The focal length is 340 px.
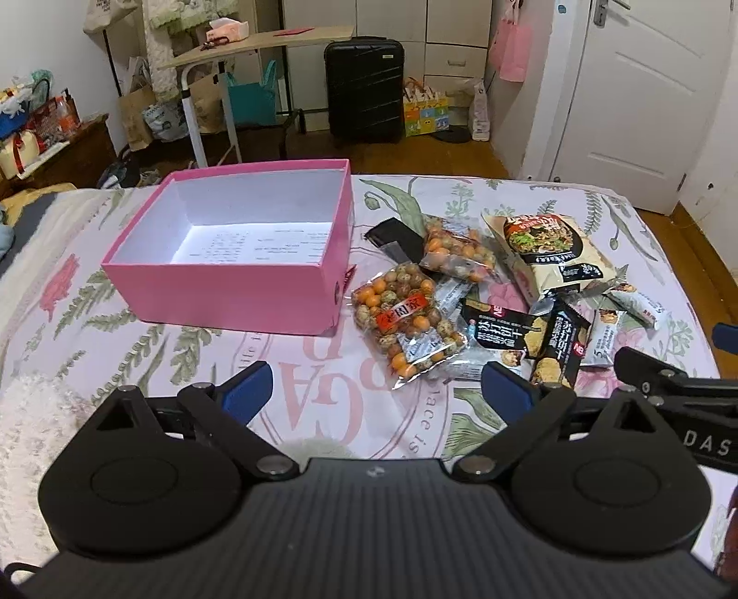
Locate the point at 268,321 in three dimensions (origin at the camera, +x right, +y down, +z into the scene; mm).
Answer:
(-115, 40, 369)

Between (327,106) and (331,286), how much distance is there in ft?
4.716

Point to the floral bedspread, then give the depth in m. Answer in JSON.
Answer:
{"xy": [139, 350], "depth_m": 0.368}

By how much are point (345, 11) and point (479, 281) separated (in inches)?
62.90

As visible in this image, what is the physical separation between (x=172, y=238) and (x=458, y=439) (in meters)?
0.485

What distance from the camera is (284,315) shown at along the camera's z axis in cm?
35.9

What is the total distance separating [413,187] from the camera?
1.947 ft

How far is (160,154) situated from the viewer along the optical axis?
5.025ft

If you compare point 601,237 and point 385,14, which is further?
point 385,14

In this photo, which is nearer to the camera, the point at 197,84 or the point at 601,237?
the point at 601,237

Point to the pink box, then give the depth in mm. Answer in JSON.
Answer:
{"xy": [222, 295], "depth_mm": 340}

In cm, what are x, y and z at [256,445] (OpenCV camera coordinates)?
(-2.6, 3.5, 6.7)

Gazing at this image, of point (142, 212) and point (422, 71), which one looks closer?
point (142, 212)

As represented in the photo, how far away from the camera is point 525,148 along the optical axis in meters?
1.280

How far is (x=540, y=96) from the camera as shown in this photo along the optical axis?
42.36 inches

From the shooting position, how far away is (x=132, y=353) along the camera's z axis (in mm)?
364

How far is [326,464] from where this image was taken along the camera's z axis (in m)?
0.061

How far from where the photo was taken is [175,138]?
142.2 cm

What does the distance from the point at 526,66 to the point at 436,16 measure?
0.576 m
